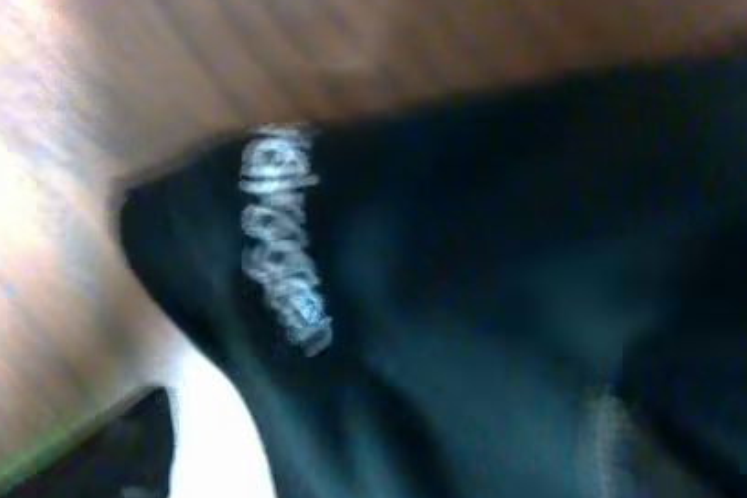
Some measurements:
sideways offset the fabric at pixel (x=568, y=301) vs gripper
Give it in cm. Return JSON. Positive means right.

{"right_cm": 3.1}

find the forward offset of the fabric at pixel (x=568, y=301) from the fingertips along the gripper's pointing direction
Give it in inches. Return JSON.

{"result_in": 0.5}

